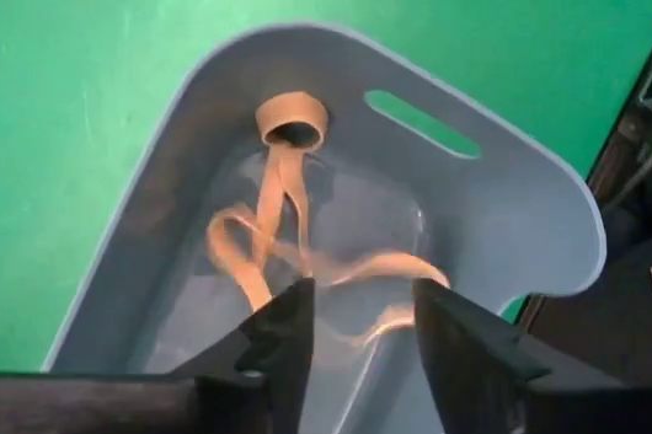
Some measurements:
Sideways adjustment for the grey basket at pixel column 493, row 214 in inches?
Right by 3.3 in.
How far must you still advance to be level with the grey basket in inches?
4.1 in.
